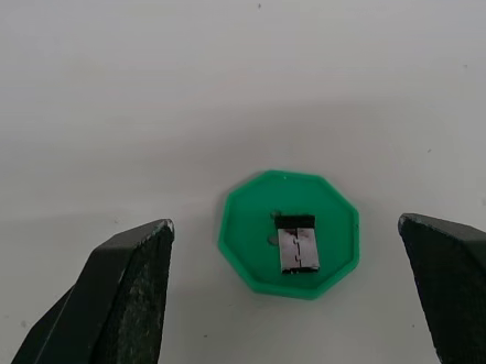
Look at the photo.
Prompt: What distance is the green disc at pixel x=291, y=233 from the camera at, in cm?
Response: 13.5 cm

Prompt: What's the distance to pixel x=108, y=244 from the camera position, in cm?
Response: 7.5 cm

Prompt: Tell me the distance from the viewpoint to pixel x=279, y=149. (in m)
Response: 0.163 m

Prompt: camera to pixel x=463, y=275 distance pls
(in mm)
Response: 72 mm

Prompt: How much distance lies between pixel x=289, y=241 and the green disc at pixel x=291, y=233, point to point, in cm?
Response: 0.3 cm

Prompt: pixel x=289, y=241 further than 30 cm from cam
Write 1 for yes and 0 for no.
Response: 0

